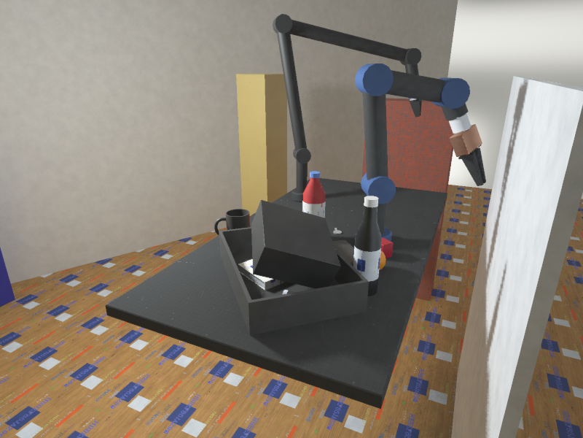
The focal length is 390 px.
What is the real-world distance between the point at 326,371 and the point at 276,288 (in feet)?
0.950

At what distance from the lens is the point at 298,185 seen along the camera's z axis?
5.134ft

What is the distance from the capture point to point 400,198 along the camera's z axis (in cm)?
161.2

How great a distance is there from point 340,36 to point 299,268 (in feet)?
3.122

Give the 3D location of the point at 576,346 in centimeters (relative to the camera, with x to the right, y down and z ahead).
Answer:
(155.4, 69.4, 214.7)

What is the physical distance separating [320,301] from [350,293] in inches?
2.68

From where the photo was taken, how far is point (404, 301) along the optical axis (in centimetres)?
89.7

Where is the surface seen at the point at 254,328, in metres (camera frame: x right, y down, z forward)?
(-0.073, 0.218, 0.781)

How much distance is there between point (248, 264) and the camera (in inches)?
39.94

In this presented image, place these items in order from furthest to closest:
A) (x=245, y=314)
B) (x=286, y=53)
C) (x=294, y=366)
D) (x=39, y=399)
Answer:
(x=39, y=399) → (x=286, y=53) → (x=245, y=314) → (x=294, y=366)

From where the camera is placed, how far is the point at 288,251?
0.819 metres

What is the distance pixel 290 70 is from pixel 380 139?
51.6 cm

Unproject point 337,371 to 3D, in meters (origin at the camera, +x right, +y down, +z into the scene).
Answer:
(0.081, 0.267, 0.690)

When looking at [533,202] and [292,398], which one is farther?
[292,398]

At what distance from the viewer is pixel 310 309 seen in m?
0.809

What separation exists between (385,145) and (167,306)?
69.8 centimetres

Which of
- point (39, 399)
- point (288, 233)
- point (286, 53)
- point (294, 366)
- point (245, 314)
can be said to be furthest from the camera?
point (39, 399)

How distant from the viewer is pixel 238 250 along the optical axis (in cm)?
112.3

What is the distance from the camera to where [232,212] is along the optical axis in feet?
4.003

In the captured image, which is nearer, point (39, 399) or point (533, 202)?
point (533, 202)

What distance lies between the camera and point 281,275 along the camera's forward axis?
84.6 cm

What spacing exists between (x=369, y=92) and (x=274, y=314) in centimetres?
61.0
